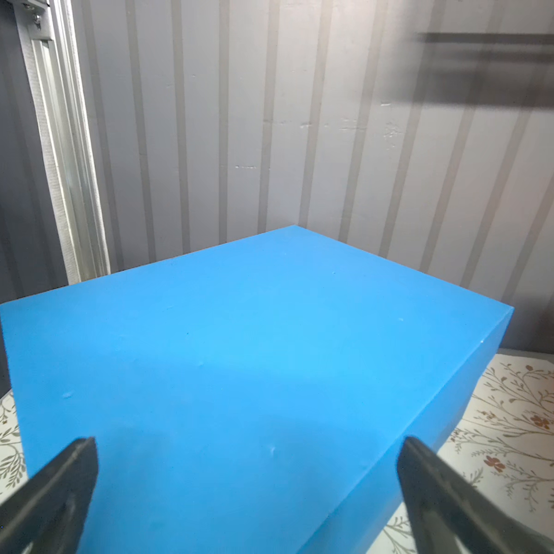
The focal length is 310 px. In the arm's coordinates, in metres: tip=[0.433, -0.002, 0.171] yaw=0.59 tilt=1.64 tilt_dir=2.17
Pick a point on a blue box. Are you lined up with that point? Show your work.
Blue box: at (251, 364)
Where the gripper would land if lowered vertically: (236, 538)
Offset right in the picture ≈ 0.007 m
Offset up in the picture ≈ 0.087 m
Picture right, in the arm's axes = (cos(yaw), sin(yaw)) = (cos(0.59), sin(0.59)) = (0.831, 0.556)
Picture up, in the arm's axes = (-sin(yaw), cos(yaw)) = (-0.556, 0.831)
Move = offset right * picture right + offset up * picture up = 0.007 * (0.831, 0.556) + 0.087 * (-0.556, 0.831) = (-0.043, 0.076) m
Target = tip + move = (0.433, -0.002) + (-0.043, 0.076) = (0.390, 0.074) m
Length of the move = sqrt((-0.043)^2 + 0.076^2) = 0.087 m
Lined up (within 0.02 m)? 0.087 >= 0.02, so no
